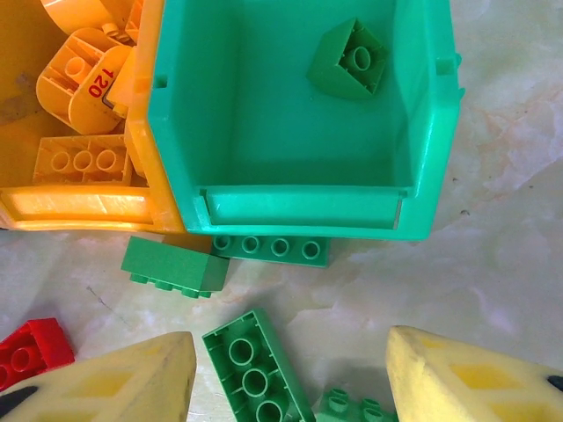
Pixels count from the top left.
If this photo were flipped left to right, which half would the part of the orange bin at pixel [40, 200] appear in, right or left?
right
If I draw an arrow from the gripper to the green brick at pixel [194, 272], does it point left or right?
left
